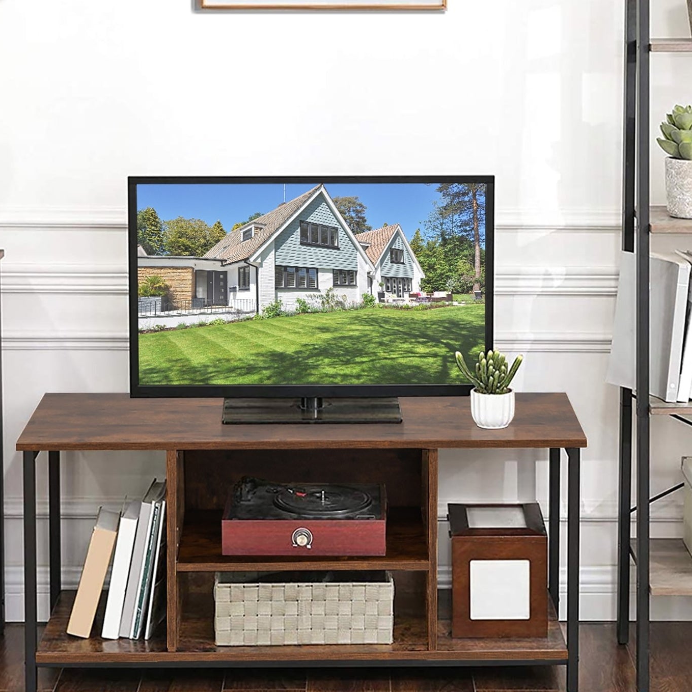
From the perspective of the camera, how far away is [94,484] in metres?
3.56

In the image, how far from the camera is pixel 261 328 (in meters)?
3.23

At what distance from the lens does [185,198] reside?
317 cm

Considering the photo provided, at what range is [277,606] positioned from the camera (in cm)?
311

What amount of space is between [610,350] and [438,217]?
2.03 ft

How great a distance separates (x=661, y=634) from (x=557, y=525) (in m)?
0.38

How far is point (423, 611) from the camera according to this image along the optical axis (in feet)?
10.9

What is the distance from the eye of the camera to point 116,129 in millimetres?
3415

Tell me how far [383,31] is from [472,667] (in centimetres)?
153

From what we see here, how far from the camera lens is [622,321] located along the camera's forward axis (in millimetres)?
3230

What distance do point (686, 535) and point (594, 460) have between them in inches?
11.6

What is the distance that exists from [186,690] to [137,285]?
36.6 inches

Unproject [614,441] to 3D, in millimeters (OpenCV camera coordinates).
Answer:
(688, 243, 3545)

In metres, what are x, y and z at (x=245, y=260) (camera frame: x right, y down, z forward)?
(-0.23, -0.20, 3.21)

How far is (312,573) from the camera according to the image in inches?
127

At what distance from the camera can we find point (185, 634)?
3196mm

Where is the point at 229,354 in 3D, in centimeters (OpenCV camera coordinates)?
(-27, 2, 323)

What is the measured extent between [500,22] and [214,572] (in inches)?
58.0
